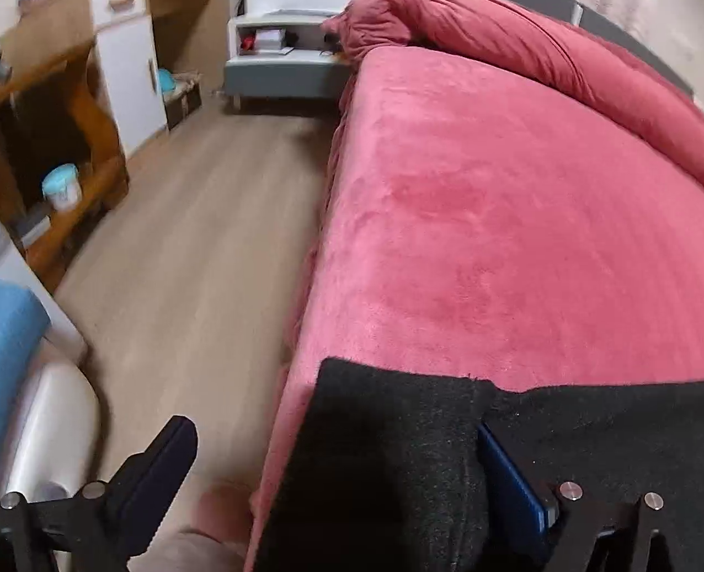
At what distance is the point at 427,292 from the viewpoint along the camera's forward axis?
0.156 metres

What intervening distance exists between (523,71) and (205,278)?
2.662 feet

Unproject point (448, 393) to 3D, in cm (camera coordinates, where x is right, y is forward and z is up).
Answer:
(3.4, 11.2, -3.7)

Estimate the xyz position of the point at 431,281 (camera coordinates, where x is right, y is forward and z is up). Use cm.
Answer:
(3.8, 16.0, 0.2)

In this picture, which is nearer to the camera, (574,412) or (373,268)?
(574,412)

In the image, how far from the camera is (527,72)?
50.4 cm

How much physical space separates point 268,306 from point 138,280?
33.9 cm

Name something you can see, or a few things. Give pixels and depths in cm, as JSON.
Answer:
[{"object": "pink plush sheet", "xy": [524, 245], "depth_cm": 18.1}, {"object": "wooden floor", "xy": [198, 245], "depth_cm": 77.9}]

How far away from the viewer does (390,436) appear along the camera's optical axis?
103 millimetres

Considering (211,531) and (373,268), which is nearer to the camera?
(373,268)

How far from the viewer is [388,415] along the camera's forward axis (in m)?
0.109

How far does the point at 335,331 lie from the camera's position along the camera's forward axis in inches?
5.66

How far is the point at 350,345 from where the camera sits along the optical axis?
0.139m

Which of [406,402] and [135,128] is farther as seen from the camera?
[135,128]

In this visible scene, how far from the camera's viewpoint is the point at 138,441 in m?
0.473

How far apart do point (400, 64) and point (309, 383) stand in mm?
474

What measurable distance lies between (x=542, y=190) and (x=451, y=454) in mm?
214

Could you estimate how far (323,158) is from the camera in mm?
1066
